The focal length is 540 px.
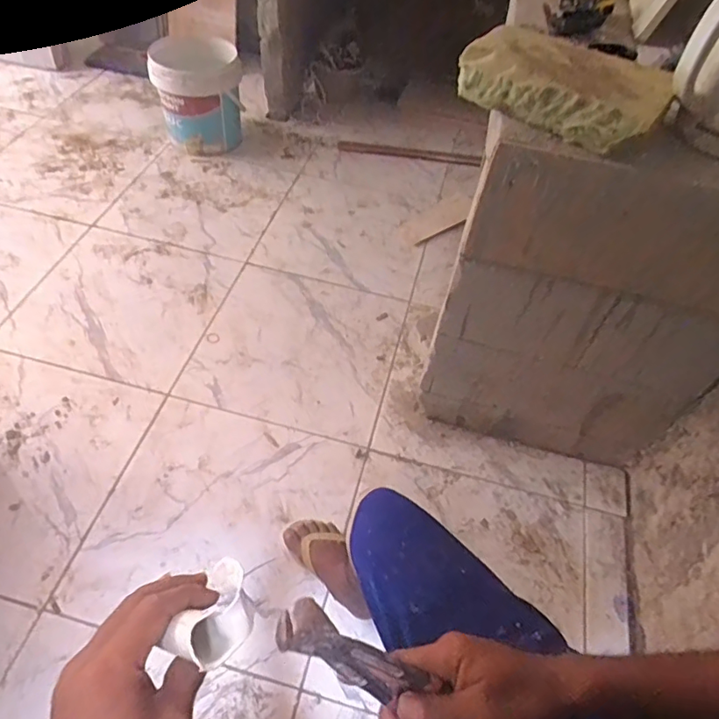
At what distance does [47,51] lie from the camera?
2111 millimetres

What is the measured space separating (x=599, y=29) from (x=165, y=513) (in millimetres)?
1241

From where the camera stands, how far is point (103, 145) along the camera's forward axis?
74.42 inches

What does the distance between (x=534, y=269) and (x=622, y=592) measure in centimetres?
70.5

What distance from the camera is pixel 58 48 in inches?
83.69

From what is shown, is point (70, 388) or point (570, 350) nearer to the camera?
point (570, 350)

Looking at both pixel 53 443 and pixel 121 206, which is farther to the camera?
pixel 121 206

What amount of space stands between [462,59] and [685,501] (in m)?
0.864

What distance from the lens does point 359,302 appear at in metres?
1.548

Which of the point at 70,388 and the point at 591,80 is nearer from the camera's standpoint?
the point at 591,80

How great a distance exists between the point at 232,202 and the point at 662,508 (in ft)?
4.779

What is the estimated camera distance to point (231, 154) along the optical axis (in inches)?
75.08

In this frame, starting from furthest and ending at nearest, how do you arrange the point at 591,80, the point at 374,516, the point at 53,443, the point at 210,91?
1. the point at 210,91
2. the point at 53,443
3. the point at 591,80
4. the point at 374,516

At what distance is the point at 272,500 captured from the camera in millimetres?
1168

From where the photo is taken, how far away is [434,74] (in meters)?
1.806

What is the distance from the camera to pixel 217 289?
152.6 cm

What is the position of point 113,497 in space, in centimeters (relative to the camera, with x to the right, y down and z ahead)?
(-52.7, 29.6, 115.6)

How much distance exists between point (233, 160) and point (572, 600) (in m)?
1.656

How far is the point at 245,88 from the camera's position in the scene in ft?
6.971

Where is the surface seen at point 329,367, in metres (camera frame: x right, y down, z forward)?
(-0.078, 0.022, 1.396)

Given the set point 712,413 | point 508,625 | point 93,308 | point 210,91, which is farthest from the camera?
point 210,91

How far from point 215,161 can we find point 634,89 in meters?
1.517

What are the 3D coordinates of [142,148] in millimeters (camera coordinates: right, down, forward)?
(-759, -738, 1889)
